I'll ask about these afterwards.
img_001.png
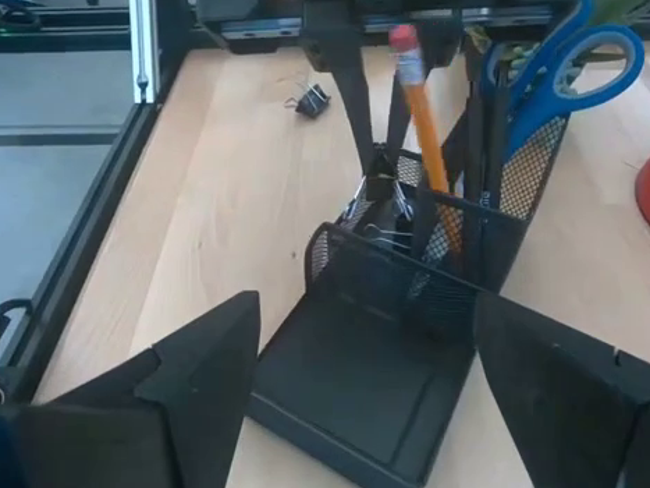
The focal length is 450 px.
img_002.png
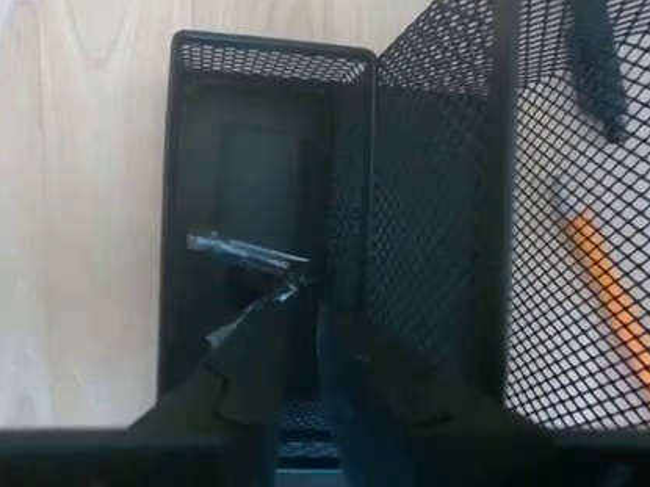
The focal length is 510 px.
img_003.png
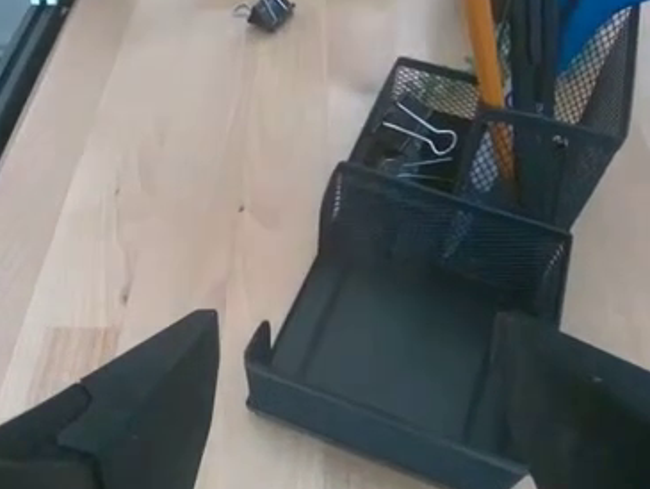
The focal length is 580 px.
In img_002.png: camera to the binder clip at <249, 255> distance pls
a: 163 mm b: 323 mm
a
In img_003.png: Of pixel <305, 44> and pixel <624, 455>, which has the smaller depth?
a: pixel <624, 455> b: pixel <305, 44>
a
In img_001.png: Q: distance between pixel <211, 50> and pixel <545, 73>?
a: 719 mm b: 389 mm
b
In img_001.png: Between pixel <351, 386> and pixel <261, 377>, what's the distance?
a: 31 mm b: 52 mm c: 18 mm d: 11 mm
b
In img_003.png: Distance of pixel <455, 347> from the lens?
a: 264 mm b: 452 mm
a
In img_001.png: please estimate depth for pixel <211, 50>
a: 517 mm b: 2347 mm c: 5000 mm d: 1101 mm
a
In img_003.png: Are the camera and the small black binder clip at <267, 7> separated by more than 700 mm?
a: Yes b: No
b
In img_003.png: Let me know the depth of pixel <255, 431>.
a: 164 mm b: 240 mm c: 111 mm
b
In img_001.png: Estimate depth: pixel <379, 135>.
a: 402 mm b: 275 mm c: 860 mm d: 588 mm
a
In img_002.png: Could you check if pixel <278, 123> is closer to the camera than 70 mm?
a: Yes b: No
b
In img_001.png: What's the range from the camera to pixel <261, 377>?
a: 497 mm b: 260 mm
b
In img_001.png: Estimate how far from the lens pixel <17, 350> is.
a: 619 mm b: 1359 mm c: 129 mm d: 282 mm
d
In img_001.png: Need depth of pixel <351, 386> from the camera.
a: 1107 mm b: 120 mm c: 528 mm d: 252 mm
d
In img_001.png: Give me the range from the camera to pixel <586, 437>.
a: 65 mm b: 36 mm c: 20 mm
a
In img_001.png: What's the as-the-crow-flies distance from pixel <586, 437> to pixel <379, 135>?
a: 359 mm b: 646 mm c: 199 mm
a
